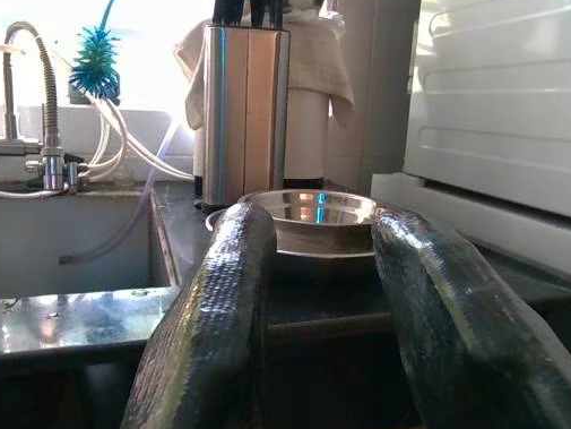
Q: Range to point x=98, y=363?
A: 27.0 cm
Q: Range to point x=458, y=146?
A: 63.0 cm
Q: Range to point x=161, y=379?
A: 5.7 cm
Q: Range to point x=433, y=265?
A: 7.3 cm
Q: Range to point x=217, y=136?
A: 56.6 cm
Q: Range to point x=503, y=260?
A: 45.9 cm
